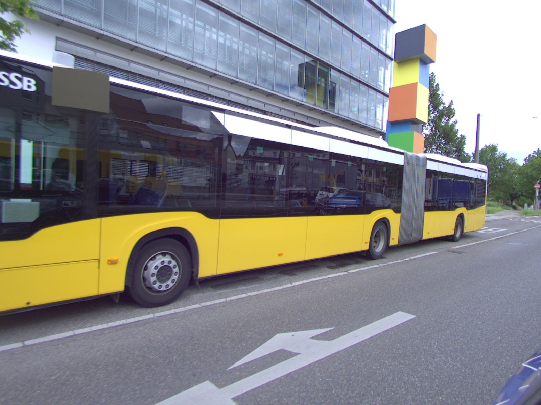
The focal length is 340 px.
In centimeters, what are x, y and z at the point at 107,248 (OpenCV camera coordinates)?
(-196, 54, 399)

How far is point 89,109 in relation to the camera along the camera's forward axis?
374 centimetres

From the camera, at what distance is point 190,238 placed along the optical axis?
189 inches

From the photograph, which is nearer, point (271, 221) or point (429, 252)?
point (271, 221)

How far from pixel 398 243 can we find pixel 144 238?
735 cm

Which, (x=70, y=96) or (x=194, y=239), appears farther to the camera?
(x=194, y=239)

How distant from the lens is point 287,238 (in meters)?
6.21

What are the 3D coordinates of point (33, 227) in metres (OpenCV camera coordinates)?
(-2.49, 0.25, 3.47)

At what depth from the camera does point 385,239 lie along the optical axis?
29.1 ft

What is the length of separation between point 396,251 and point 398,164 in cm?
244

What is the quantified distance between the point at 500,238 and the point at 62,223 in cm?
1595

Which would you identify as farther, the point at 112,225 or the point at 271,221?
the point at 271,221

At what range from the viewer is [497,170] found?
70.5m

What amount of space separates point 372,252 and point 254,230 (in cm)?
406

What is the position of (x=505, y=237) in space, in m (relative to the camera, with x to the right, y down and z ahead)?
(9.94, 1.41, 14.46)

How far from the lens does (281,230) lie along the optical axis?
19.9 feet

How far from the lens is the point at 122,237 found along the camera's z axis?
162 inches

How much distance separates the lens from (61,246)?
3.66 metres

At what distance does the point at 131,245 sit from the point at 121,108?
5.33ft

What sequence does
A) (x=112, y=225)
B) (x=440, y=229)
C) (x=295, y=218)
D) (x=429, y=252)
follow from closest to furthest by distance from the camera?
1. (x=112, y=225)
2. (x=295, y=218)
3. (x=429, y=252)
4. (x=440, y=229)

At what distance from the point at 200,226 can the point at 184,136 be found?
1.26 meters

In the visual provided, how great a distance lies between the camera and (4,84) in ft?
10.6

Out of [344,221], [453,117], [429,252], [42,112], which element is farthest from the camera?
[453,117]
